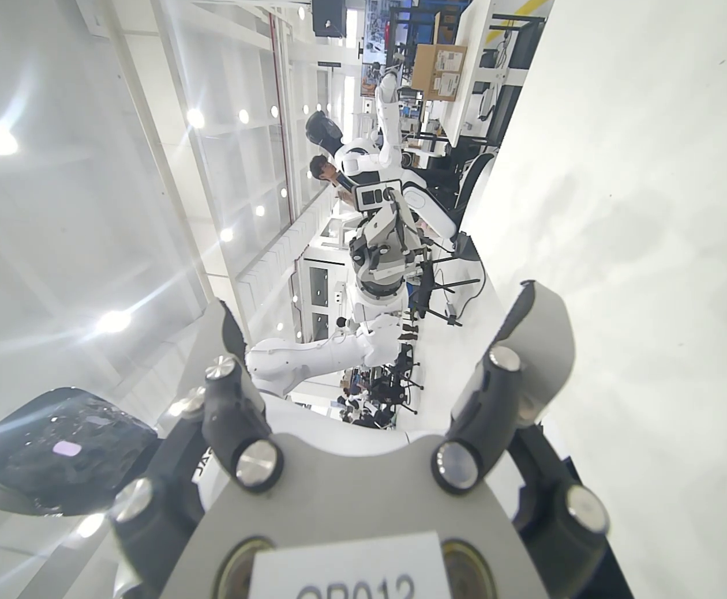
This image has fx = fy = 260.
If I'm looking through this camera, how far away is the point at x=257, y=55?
3.70 meters
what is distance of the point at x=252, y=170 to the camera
4.28 meters
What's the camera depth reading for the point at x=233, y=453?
0.07 meters
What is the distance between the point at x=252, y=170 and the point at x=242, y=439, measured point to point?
5.10 meters
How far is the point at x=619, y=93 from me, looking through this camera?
0.21 meters
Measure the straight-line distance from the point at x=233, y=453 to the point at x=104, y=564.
4.73 meters
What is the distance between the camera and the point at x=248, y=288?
4.56 meters
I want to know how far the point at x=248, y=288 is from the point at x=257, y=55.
3.60 meters
